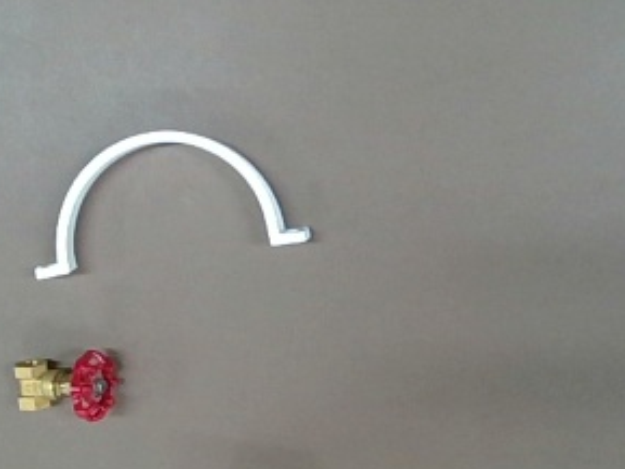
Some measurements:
So how far away from us is the spot at x=104, y=42 in this picture?
[A] 52.1 inches
[B] 23.8 inches
[B]

From the camera, how far is the spot at x=297, y=260?
[A] 24.4 inches
[B] 13.8 inches
[C] 43.1 inches
[D] 7.8 inches
[A]

Between the spot at x=210, y=327 and the spot at x=615, y=100, what's the distance?
[A] 13.2 inches
[B] 8.0 inches
[C] 4.9 inches
[D] 3.0 inches
[A]

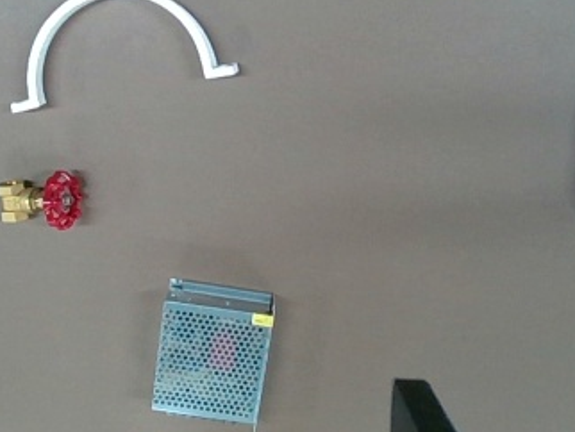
So how far away from us is the spot at x=56, y=131 in this picture?
[A] 24.0 inches
[B] 7.6 inches
[C] 13.5 inches
[A]

From the camera, how far is the spot at x=309, y=115?
[A] 49.5 inches
[B] 24.1 inches
[C] 101.6 inches
[D] 11.8 inches
[B]

Between the spot at x=506, y=375 and the spot at x=245, y=322, what's the distance?
[A] 17.8 inches
[B] 10.1 inches
[B]

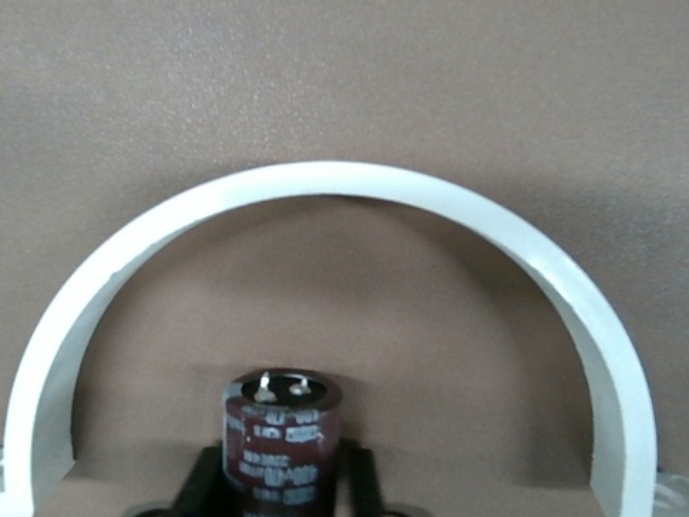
So how far away from us is the spot at x=454, y=202 in this picture?
[A] 1.0 inches
[B] 4.8 inches
[C] 1.7 inches
[D] 2.9 inches
[B]

From the camera, how far is the spot at x=111, y=161?
[A] 3.0 inches
[B] 5.7 inches
[B]

Between the spot at x=454, y=202 and the spot at x=252, y=376, what's the distance?
[A] 0.4 inches
[B] 2.7 inches
[C] 0.7 inches
[D] 1.4 inches
[B]

